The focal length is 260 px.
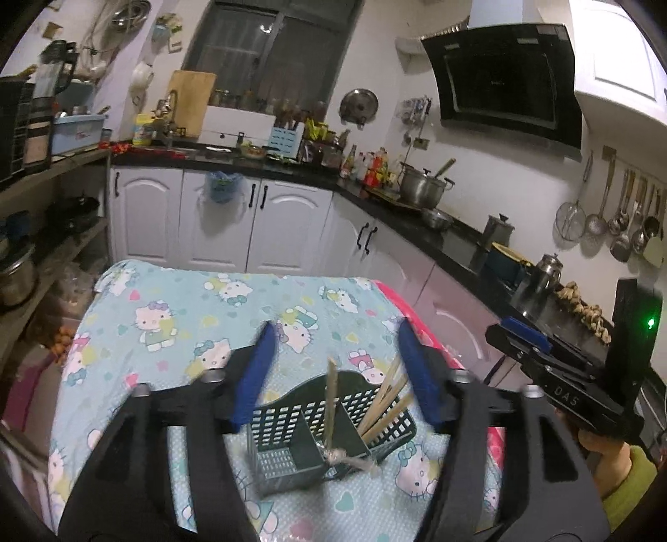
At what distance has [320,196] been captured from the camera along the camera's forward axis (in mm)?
1388

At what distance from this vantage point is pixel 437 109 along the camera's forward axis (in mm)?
1408

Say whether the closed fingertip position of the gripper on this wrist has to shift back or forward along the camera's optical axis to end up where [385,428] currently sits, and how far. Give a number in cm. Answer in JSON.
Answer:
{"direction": "forward", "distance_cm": 13.7}

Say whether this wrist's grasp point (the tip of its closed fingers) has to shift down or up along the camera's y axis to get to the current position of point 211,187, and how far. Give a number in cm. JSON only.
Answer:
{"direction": "up", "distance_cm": 40.8}

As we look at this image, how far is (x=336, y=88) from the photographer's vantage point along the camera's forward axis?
1.58 meters

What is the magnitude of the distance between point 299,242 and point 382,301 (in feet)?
2.91

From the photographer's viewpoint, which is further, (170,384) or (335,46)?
(335,46)

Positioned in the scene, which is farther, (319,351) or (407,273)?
(407,273)

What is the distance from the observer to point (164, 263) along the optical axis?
1.23 m

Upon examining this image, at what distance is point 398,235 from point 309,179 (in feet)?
2.11

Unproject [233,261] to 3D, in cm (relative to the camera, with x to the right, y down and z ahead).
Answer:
(-57.4, -2.2, 140.7)

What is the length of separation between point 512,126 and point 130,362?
1.51m

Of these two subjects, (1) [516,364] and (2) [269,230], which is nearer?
(1) [516,364]

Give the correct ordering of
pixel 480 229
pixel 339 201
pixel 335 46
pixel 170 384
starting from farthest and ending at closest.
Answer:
pixel 335 46 > pixel 339 201 > pixel 480 229 > pixel 170 384

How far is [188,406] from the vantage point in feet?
0.20

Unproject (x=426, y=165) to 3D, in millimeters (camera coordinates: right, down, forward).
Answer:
(609, -653, 1519)

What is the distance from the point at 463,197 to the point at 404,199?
0.38 metres

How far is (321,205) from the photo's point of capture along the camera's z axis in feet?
4.65

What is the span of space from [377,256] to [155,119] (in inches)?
60.05

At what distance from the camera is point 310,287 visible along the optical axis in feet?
2.17

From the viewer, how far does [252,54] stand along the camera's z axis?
135.5 centimetres

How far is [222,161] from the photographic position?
1.15 meters

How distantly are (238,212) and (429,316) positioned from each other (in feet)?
3.42

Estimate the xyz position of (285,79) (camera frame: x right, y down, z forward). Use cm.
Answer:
(-35.2, -138.0, 151.6)

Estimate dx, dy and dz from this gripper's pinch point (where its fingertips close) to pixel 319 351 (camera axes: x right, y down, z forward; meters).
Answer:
(-0.027, 0.129, 0.338)

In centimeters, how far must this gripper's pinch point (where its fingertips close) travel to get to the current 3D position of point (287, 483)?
20.5

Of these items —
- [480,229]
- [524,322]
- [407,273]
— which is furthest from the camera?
[480,229]
